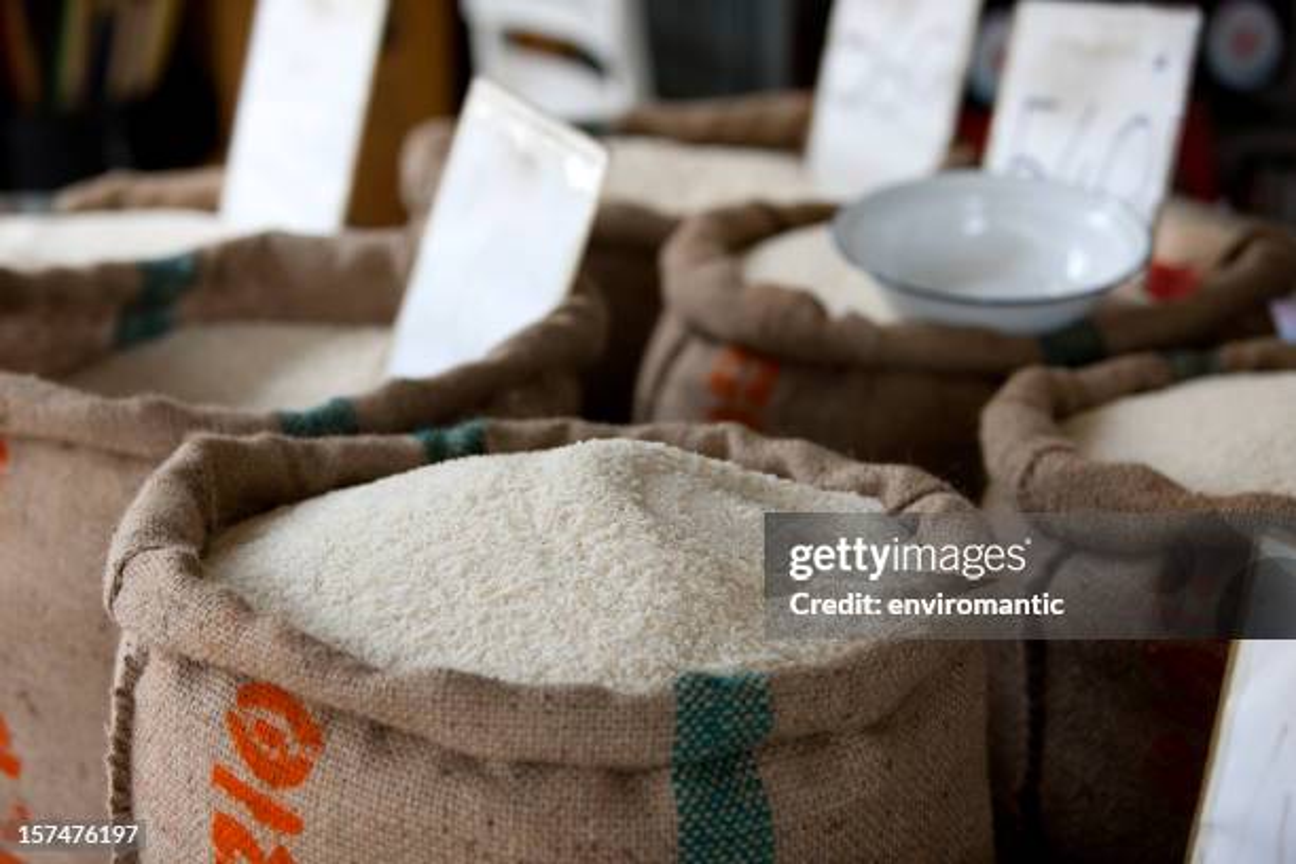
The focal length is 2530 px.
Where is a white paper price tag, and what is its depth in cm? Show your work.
Position in the image: (498, 234)
Endpoints: (433, 373), (551, 119)
Size in the image = sqrt((551 - 433)^2 + (373 - 119)^2) = 280 px
Physical size ≈ 20.1 cm
Distance = focal length * physical size / size in the image = 2530 * 20.1 / 280 = 181.6 cm
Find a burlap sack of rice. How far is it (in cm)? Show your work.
Position in the image: (519, 655)
Endpoints: (119, 623), (983, 693)
Size in the image = sqrt((983 - 119)^2 + (693 - 623)^2) = 867 px
Physical size ≈ 46.7 cm
Distance = focal length * physical size / size in the image = 2530 * 46.7 / 867 = 136.3 cm
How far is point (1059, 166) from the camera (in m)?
2.05
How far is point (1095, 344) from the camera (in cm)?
183.1
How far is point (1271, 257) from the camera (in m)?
1.92
